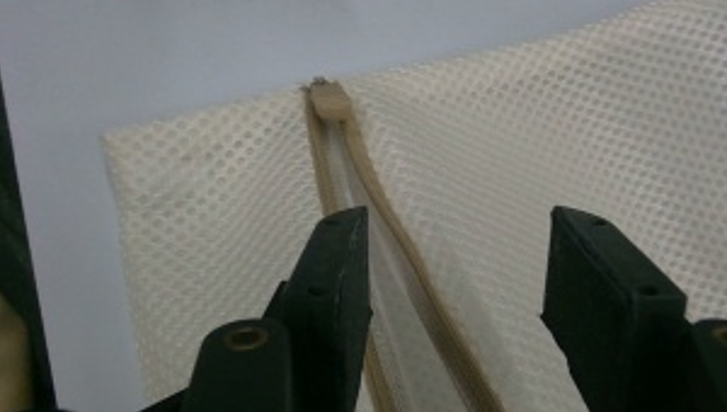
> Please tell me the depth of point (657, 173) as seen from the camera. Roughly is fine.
Point (657, 173) sits about 17 cm away.
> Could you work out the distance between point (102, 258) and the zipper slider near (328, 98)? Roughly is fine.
I get 8 cm.
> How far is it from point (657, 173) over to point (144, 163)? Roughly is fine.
Just about 17 cm.
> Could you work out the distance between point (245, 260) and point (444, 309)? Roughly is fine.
Roughly 6 cm.
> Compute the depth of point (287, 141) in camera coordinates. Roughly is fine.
It's 18 cm away.
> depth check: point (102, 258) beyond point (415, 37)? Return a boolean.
False
